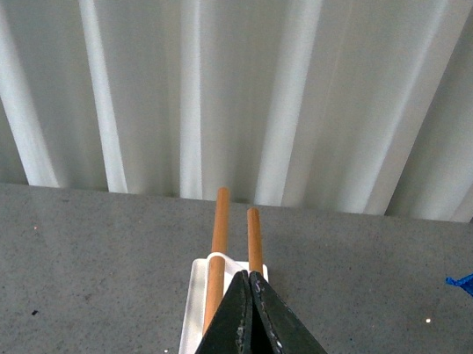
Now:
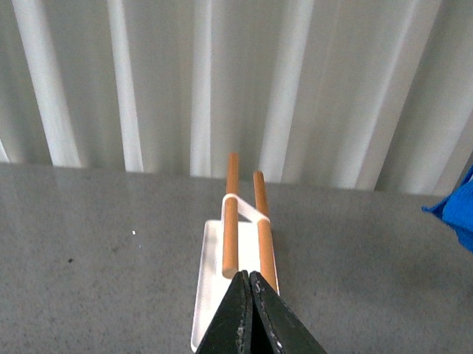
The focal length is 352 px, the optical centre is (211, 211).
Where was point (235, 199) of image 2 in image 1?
[221, 258]
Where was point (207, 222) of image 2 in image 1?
[195, 261]
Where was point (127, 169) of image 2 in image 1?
[110, 190]
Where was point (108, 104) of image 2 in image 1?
[87, 118]
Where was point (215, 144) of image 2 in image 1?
[207, 164]
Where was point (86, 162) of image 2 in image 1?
[65, 181]
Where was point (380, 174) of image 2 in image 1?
[391, 196]
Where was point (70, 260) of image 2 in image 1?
[35, 311]
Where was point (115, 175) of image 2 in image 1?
[96, 197]
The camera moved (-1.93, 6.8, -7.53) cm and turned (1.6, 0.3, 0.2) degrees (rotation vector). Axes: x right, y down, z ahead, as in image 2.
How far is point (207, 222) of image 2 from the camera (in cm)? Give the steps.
Match in image 1: (195, 261)
Lens distortion: small
Corrected for the turn = (195, 261) rotated by (-1.6, -0.3, -0.2) degrees = (193, 271)
Parallax in y = 271 - 222 = 49 px
Pixels from centre = 271 - 211 = 60 px
Depth = (focal length * move down - pixels from centre * move ahead) / parallax = (352 * 6.8 - 60 * (-7.53)) / 49 = (2393.6 - (-451.8)) / 49 = 2845.4 / 49 = 58.1 cm
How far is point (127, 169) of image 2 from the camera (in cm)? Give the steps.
Match in image 1: (110, 190)
Lens distortion: small
Corrected for the turn = (110, 190) rotated by (-1.6, -0.3, -0.2) degrees = (108, 200)
Parallax in y = 200 - 169 = 31 px
Pixels from centre = 200 - 211 = -11 px
Depth = (focal length * move down - pixels from centre * move ahead) / parallax = (352 * 6.8 - (-11) * (-7.53)) / 31 = (2393.6 - 82.83) / 31 = 2310.77 / 31 = 74.5 cm
